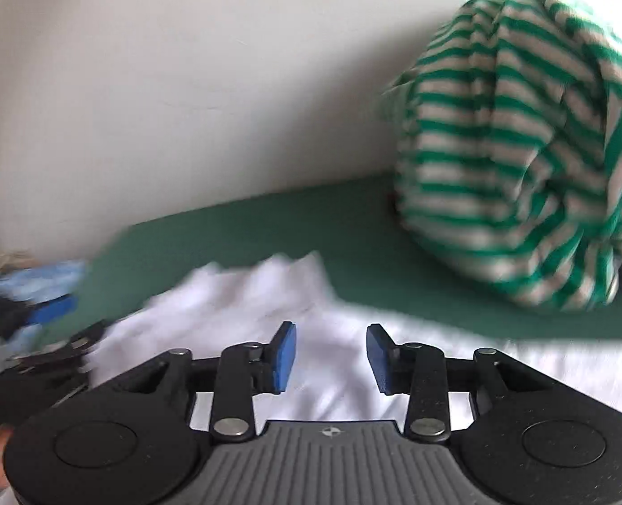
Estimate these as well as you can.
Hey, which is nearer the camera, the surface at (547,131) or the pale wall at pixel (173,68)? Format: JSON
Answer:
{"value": "surface at (547,131)"}
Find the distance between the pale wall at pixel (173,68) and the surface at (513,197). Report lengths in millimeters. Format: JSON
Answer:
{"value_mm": 368}
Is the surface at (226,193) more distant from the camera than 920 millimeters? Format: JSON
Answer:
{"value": false}
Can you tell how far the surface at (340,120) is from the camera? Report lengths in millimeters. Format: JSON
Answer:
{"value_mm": 327}
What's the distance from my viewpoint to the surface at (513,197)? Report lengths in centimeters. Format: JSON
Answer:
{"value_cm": 16.3}
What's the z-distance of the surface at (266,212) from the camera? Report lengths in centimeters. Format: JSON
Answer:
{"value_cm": 40.1}
